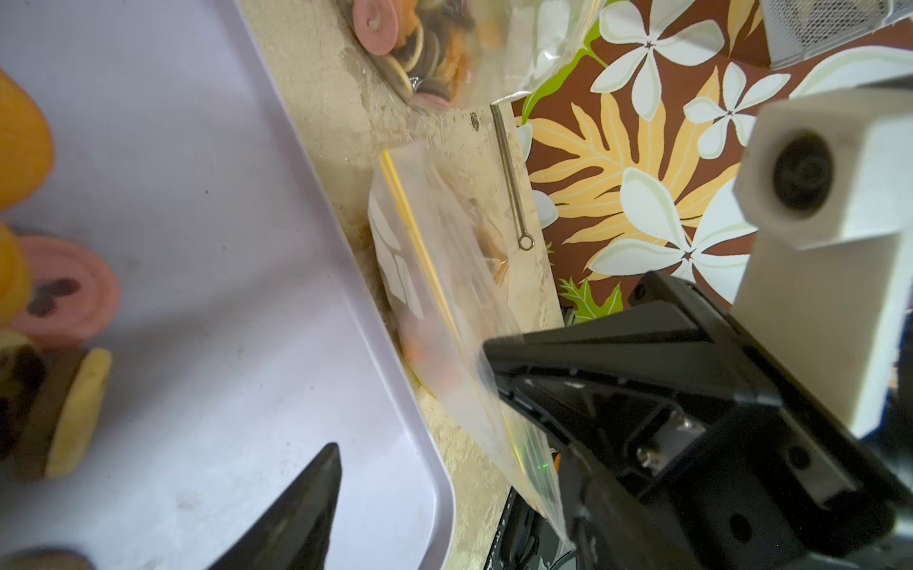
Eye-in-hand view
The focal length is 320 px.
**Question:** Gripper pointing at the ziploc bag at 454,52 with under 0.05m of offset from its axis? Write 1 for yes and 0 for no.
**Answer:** 0

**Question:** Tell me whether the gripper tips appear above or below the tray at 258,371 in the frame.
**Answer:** In the frame, the gripper tips are below the tray at 258,371.

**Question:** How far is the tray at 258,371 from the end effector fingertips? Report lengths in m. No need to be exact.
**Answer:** Estimated at 0.10m.

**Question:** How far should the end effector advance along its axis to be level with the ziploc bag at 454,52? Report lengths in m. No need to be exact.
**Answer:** 0.20m from the fingertips.

